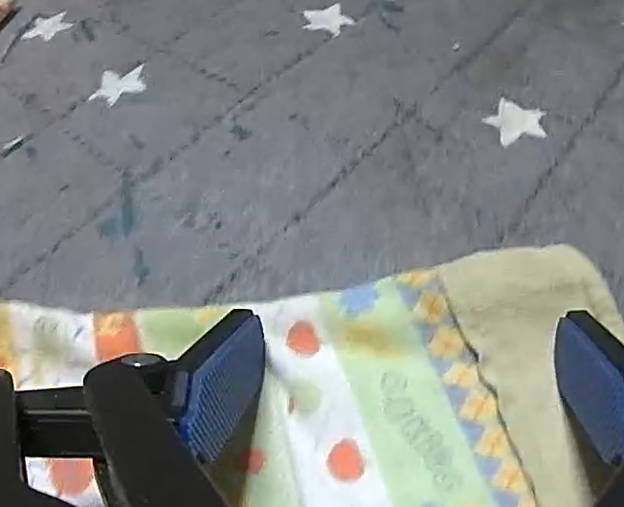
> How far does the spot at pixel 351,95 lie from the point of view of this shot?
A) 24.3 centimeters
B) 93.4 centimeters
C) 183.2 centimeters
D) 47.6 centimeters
A
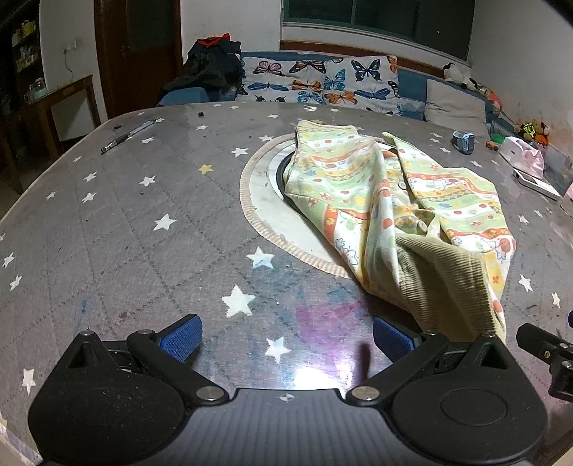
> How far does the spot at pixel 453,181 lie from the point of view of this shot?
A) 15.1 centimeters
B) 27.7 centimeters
B
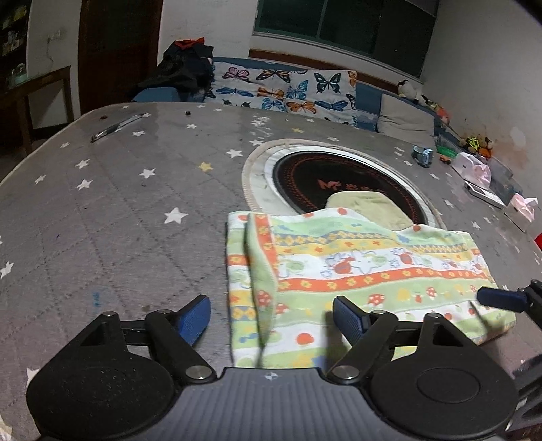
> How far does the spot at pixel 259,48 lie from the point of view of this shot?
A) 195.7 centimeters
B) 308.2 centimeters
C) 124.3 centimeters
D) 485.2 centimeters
A
